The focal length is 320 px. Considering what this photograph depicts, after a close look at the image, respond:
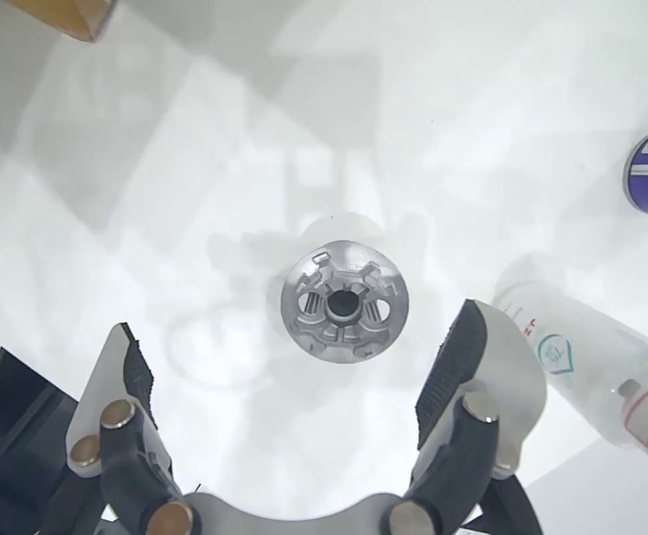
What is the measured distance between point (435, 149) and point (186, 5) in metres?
0.147

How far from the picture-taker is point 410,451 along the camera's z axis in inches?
8.92

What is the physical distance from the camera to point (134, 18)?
165 mm

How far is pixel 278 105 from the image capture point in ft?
0.565

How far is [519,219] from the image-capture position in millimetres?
179

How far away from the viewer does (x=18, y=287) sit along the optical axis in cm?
21.1

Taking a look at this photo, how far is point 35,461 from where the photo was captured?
1.658 ft

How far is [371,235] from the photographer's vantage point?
0.614ft

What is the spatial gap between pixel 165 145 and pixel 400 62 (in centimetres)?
13.3

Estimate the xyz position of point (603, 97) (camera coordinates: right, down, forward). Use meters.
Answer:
(0.138, -0.083, 0.160)

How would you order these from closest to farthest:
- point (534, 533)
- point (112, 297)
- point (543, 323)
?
1. point (534, 533)
2. point (543, 323)
3. point (112, 297)

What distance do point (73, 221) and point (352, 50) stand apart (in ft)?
0.633

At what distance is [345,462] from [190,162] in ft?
0.755

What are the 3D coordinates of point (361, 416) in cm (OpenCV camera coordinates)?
(2.6, 10.5, 22.1)

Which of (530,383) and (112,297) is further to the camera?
(112,297)

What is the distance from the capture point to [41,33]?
0.168 meters

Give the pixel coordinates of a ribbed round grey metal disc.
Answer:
[343,310]

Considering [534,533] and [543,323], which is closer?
[534,533]
